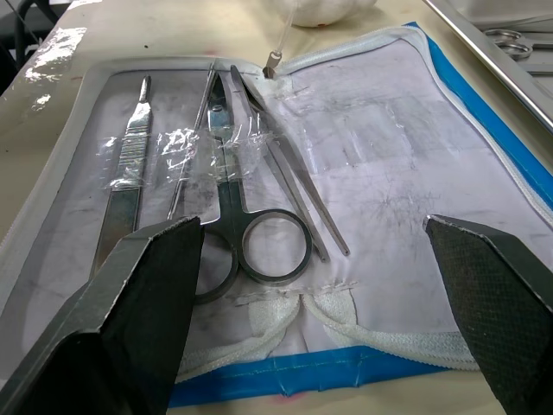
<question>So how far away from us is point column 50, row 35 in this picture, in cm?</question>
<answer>around 21.9 cm</answer>
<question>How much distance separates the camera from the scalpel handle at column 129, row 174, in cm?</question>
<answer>around 11.4 cm</answer>
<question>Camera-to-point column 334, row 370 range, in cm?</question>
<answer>around 7.7 cm</answer>
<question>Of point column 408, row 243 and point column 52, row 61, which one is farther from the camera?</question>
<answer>point column 52, row 61</answer>
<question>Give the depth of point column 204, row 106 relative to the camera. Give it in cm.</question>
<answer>around 13.9 cm</answer>
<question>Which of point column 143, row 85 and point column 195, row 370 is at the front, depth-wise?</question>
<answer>point column 195, row 370</answer>
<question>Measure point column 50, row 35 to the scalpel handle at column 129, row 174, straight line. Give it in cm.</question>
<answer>around 17.7 cm</answer>
